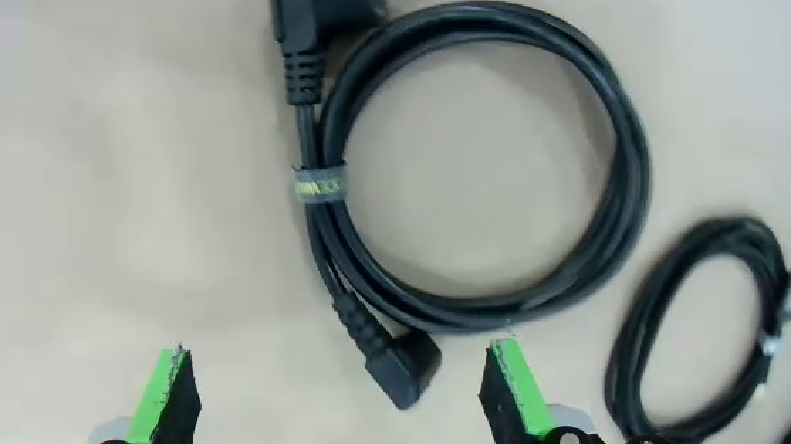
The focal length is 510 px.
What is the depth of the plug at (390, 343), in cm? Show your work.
Physical span ≈ 5.0 cm
Endpoints: (351, 294), (425, 387)
Apparent span = √((425 − 351)² + (387 − 294)²) = 119 px
Depth = focal length × physical span ÷ apparent span = 510 × 5.0 ÷ 119 = 21.4 cm
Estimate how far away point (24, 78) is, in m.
0.178
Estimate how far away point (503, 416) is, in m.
0.125
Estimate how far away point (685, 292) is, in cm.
24.1
